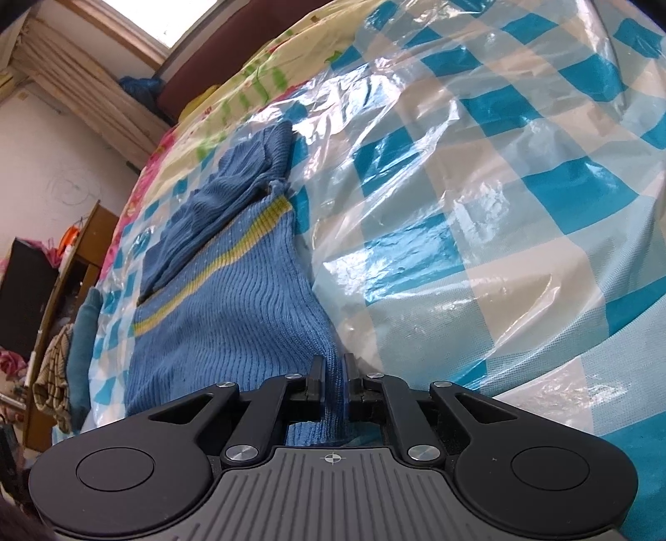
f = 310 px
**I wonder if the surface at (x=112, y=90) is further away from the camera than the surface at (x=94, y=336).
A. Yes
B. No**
A. Yes

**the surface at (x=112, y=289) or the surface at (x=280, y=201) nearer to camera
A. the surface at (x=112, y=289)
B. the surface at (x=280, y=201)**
B. the surface at (x=280, y=201)

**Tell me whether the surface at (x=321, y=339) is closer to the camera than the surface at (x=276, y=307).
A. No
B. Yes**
B. Yes

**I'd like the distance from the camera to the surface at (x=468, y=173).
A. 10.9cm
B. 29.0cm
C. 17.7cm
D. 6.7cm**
C. 17.7cm

